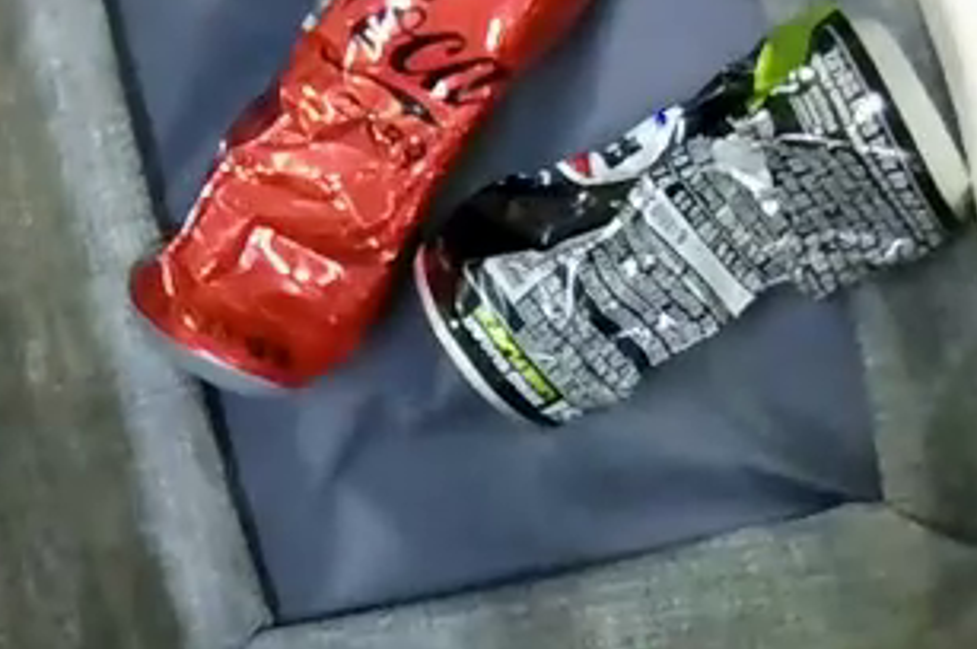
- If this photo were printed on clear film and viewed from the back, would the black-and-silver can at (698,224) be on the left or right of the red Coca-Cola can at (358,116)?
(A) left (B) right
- A
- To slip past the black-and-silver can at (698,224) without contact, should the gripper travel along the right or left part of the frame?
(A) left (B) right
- A
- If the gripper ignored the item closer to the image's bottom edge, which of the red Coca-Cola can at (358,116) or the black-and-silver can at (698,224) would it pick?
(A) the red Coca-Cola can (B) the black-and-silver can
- A
